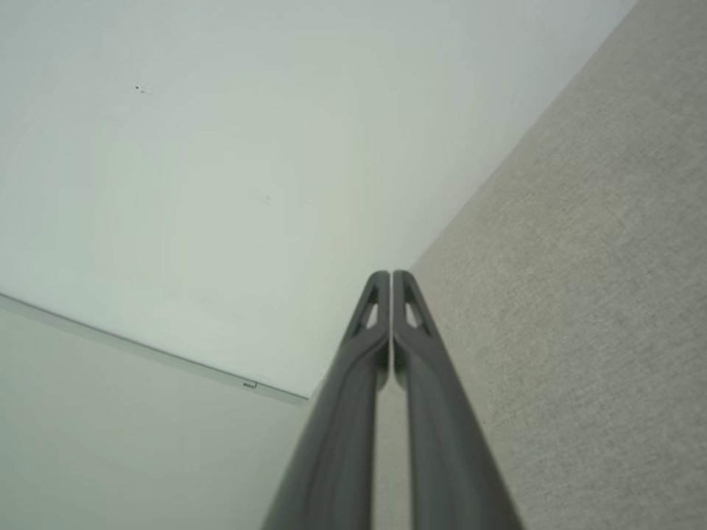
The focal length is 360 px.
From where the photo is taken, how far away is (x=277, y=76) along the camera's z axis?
1.877 ft

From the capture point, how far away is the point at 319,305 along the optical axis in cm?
88.0

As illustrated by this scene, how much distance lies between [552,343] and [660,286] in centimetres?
6.9

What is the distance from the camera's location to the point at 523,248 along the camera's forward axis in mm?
286

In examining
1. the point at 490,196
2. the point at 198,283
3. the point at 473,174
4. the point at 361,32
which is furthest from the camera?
the point at 198,283

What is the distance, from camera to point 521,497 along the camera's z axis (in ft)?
0.647

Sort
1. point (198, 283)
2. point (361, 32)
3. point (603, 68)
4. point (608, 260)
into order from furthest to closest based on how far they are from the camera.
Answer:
1. point (198, 283)
2. point (361, 32)
3. point (603, 68)
4. point (608, 260)

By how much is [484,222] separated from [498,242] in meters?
0.055

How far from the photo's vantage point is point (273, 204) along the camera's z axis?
720 millimetres

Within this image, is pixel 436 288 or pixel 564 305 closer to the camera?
pixel 564 305

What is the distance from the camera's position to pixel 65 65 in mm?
610

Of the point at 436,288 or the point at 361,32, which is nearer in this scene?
the point at 436,288

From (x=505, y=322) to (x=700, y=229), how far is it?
0.448 feet

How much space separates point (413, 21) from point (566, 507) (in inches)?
22.46

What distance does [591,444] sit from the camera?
0.565ft

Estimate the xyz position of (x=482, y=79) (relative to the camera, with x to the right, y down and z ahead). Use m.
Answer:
(0.195, -0.283, 0.525)

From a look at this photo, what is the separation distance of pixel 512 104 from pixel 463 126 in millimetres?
80

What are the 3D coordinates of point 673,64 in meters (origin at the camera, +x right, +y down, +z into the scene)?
(0.220, -0.139, 0.219)

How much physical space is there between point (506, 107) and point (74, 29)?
677 mm

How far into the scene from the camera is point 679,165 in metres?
0.185

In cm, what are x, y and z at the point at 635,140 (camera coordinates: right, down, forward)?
(19.0, -8.4, 22.1)

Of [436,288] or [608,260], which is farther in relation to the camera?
[436,288]

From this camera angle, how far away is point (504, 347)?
0.258 m
